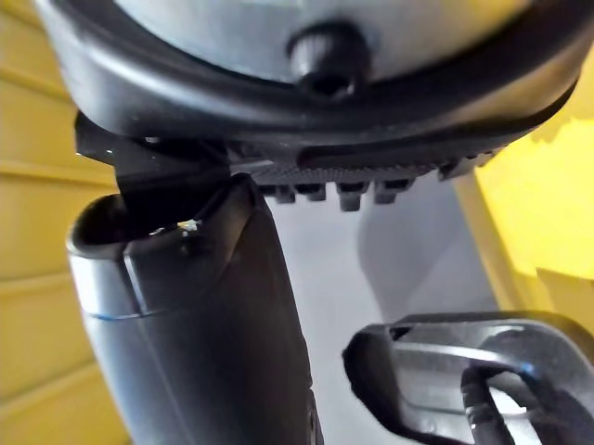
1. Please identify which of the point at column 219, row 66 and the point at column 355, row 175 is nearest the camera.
the point at column 219, row 66
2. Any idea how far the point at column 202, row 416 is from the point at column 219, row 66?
about 2.9 inches
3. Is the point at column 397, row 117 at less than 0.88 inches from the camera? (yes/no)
no
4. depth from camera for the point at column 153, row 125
about 2.4 inches
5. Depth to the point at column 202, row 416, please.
about 2.4 inches
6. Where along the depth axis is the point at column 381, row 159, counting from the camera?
about 2.8 inches
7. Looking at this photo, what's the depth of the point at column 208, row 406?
about 2.4 inches
